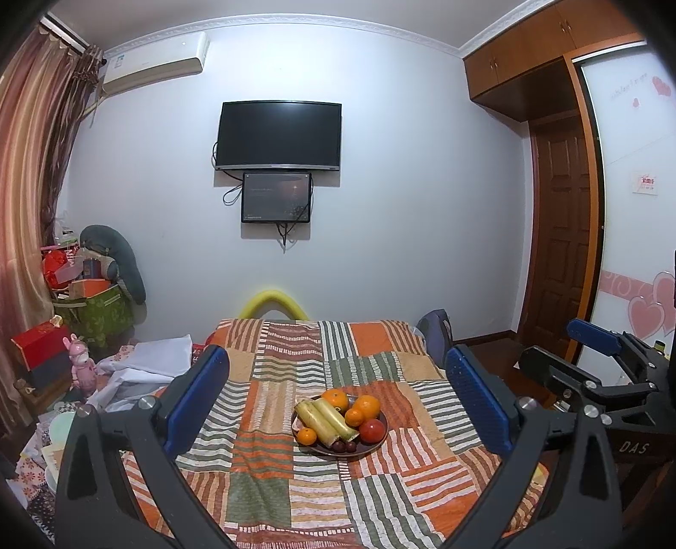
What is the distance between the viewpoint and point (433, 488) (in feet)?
1.009

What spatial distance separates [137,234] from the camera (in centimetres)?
130.6

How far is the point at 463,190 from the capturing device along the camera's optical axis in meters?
1.680

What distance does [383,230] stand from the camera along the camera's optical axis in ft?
5.325

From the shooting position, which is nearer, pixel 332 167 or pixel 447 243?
pixel 332 167

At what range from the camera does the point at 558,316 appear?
4.908 ft

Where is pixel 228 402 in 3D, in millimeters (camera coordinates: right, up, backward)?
(-242, -284, -496)

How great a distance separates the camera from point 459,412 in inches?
19.49

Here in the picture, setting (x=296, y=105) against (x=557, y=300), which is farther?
(x=557, y=300)

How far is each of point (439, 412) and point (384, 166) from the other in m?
1.438

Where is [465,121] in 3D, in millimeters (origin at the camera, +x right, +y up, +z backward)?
(974, 1166, -1577)

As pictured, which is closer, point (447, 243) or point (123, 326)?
point (123, 326)

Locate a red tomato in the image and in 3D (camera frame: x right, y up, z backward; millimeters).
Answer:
[373, 429], at (64, -281, -414)

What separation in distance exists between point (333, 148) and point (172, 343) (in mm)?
1297

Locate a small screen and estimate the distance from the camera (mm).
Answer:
(275, 198), 1384 mm

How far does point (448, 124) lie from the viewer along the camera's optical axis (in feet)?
5.114

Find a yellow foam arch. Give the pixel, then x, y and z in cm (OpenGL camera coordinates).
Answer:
[274, 303], at (-38.8, -17.4, -155.8)

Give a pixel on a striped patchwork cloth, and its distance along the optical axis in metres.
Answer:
(294, 488), 0.303 metres

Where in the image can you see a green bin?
(95,312)

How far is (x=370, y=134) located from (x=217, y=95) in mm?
1023

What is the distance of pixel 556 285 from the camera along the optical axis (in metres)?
1.536

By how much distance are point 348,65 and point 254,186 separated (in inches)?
41.51

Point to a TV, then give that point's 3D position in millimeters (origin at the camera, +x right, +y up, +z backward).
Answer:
(277, 135), at (-341, 786, -1315)
